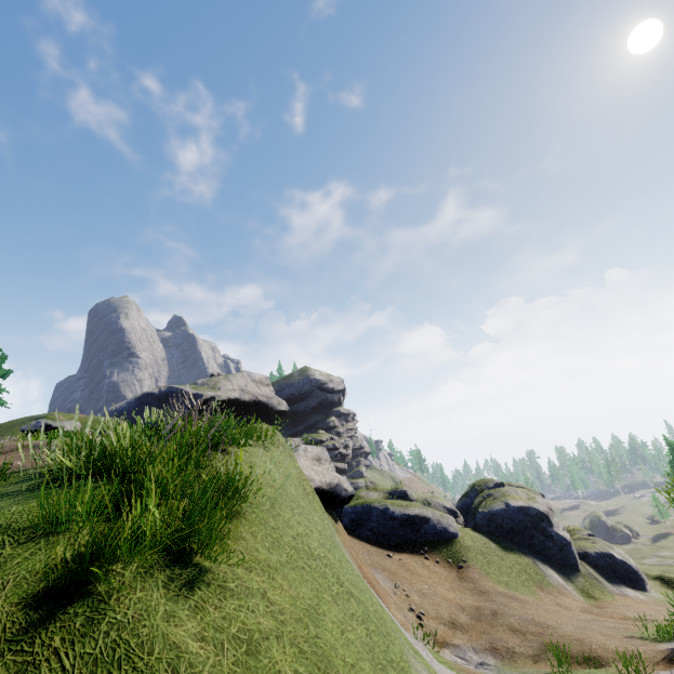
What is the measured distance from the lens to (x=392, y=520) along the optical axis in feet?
63.7

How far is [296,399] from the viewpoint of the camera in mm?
68947

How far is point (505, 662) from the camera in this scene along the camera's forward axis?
10782mm

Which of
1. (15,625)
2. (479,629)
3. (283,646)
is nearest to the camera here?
(15,625)

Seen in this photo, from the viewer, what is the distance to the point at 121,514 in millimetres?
3882

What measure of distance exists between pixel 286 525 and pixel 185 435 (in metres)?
2.30

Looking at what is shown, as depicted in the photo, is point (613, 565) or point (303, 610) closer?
point (303, 610)

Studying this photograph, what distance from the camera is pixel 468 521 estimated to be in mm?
22187

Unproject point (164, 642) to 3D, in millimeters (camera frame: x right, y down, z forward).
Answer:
(-1379, 2469, 2713)

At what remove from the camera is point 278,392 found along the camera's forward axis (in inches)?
2708

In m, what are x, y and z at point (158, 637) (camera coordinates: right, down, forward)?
(-1.44, 2.44, 2.72)

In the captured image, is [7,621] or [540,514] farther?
[540,514]

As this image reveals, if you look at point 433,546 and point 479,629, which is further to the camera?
point 433,546

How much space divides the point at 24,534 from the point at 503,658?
14.3m

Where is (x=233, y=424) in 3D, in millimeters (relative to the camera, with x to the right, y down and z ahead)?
(-2161, 1890, 7138)

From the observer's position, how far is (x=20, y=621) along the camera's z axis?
2491 millimetres

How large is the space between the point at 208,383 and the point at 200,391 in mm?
5852

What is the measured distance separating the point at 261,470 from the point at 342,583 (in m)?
2.64

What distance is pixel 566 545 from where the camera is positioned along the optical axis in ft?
69.0

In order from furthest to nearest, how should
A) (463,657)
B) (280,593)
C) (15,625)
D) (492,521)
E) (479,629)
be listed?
1. (492,521)
2. (479,629)
3. (463,657)
4. (280,593)
5. (15,625)

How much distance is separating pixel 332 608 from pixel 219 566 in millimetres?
2174

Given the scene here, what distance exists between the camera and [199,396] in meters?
48.4

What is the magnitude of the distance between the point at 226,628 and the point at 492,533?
22973mm
